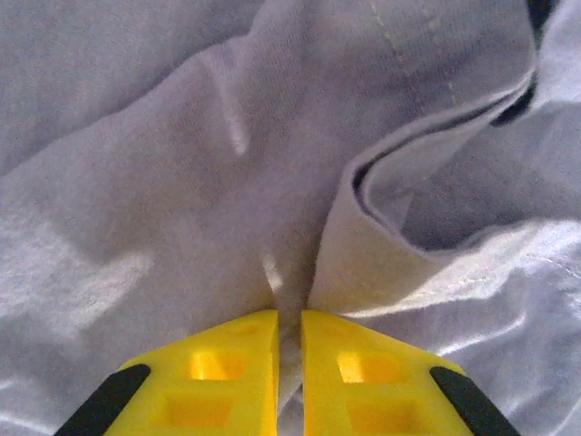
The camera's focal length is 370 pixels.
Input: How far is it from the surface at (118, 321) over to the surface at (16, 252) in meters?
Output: 0.026 metres
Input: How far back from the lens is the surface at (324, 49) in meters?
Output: 0.071 metres
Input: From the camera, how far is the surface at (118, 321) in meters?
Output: 0.085 metres
